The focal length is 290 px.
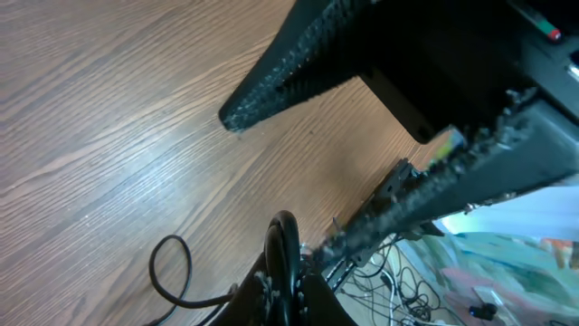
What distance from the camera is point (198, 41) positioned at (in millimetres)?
508

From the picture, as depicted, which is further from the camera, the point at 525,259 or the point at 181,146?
the point at 525,259

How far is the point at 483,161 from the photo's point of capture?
0.249 feet

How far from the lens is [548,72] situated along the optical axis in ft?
0.251

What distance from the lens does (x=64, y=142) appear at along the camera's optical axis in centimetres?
39.6

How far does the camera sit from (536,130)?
0.074 m

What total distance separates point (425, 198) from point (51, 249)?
0.453 metres

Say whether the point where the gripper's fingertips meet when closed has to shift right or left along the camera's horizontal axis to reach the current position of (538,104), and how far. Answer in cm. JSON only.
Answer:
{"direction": "right", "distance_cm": 6.6}

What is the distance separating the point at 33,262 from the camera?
356mm

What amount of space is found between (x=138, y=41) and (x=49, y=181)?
24.6 cm

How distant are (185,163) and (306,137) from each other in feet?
0.727

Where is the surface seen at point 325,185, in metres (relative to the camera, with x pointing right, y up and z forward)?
(0.065, -0.041, 0.550)

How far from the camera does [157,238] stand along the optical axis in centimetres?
41.8

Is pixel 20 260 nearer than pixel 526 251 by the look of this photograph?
Yes

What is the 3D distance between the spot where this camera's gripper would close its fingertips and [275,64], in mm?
68

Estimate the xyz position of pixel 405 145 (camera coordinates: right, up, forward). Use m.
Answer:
(0.259, 0.040, 0.658)

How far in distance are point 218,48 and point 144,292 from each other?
404 millimetres

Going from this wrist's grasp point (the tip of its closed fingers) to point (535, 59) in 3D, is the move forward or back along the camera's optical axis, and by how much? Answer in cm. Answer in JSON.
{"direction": "back", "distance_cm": 1.7}

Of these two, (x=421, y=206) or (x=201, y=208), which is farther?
(x=201, y=208)

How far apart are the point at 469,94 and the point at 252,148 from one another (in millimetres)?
425

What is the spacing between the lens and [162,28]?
1.595 ft

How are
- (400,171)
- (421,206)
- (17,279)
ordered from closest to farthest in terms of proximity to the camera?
(421,206)
(17,279)
(400,171)

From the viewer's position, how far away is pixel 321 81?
0.432ft

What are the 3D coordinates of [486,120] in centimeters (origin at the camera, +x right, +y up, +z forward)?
(6.6, 1.4, 9.9)

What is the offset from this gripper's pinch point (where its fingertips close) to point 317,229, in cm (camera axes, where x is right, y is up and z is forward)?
(5.0, -8.4, 42.9)

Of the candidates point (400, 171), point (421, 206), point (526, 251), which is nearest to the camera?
point (421, 206)

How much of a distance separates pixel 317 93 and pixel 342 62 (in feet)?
0.059
